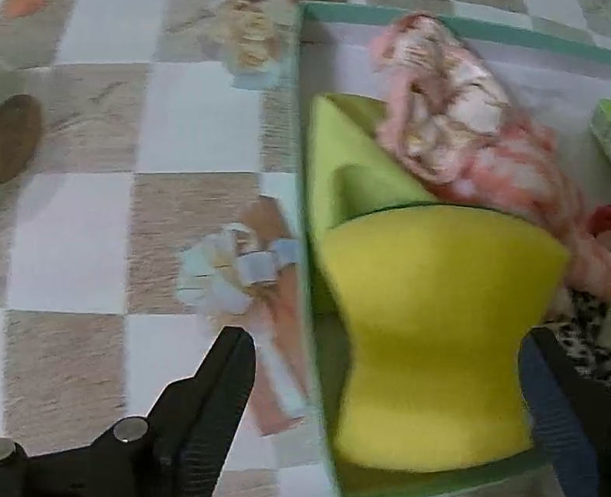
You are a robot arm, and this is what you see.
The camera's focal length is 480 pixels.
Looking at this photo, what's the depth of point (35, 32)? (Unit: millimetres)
235
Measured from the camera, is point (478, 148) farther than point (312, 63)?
no
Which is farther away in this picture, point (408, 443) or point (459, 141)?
point (459, 141)
